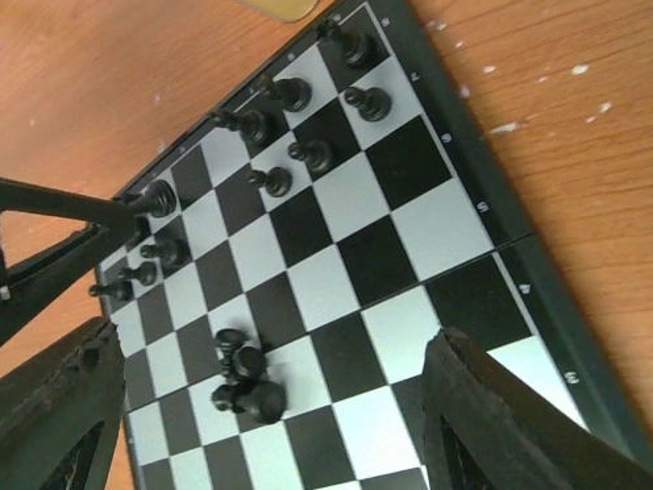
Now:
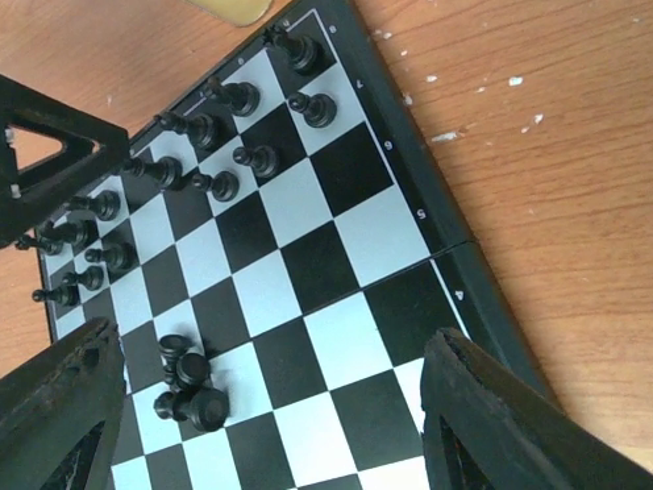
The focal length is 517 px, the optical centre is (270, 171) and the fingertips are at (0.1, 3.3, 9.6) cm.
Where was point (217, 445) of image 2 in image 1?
[275, 437]
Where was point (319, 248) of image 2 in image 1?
[376, 242]
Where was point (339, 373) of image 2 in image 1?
[399, 367]
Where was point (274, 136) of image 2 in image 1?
[327, 131]
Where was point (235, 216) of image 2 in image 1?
[288, 211]
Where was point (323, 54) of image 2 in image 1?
[376, 48]
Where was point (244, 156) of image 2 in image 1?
[298, 151]
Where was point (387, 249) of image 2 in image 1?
[448, 243]
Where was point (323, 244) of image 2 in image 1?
[380, 238]
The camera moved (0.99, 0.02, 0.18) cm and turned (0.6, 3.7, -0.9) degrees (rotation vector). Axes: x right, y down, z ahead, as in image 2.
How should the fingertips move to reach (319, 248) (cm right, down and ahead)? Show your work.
In image 1: (376, 242)
Lens distortion: small
Corrected for the turn = (376, 242) rotated by (-0.6, -3.7, 0.9) degrees = (341, 248)
Parallax in x = 341 - 319 = 22 px
Pixels from centre = 341 - 270 = 71 px
Depth = (focal length × move right - pixels from centre × move ahead) / parallax = (517 × 0.99 - 71 × 0.18) / 22 = (511.83 - 12.78) / 22 = 499.05 / 22 = 22.7 cm
Right of the camera = (x - centre x) × depth / focal length = (319 - 270) × 22.7 / 517 = 2.2 cm
Down from the camera = (y - centre y) × depth / focal length = (248 - 171) × 22.7 / 517 = 3.4 cm
From the fingertips = (right, down, depth) - fingertips = (2.2, 3.4, 22.7) - (0.1, 3.3, 9.6) = (2.1, 0.1, 13.1) cm
Would closing now pinch that exact spot? no
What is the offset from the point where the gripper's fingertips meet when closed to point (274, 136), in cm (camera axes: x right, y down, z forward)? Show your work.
In image 1: (327, 131)
Lens distortion: small
Corrected for the turn = (327, 131) rotated by (-0.6, -3.7, 0.9) degrees = (294, 137)
Parallax in x = 294 - 274 = 20 px
Pixels from centre = 294 - 270 = 24 px
Depth = (focal length × move right - pixels from centre × move ahead) / parallax = (517 × 0.99 - 24 × 0.18) / 20 = (511.83 - 4.32) / 20 = 507.51 / 20 = 25.4 cm
Right of the camera = (x - centre x) × depth / focal length = (274 - 270) × 25.4 / 517 = 0.2 cm
Down from the camera = (y - centre y) × depth / focal length = (136 - 171) × 25.4 / 517 = -1.7 cm
From the fingertips = (right, down, depth) - fingertips = (0.2, -1.7, 25.4) - (0.1, 3.3, 9.6) = (0.1, -5.0, 15.8) cm
Would closing now pinch that exact spot? no
